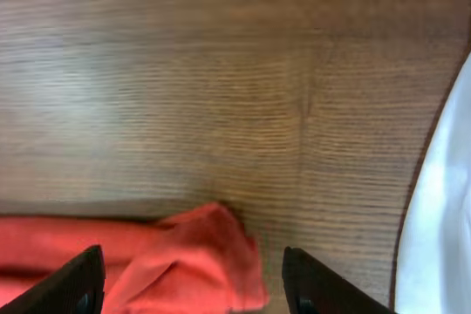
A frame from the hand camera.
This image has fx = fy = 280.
Is it false that the white cloth @ <440, 253> sits right of the photo's centre?

no

To drag the white cloth @ <440, 253> toward the centre of the photo, which way should it be pulled, right or left?

left

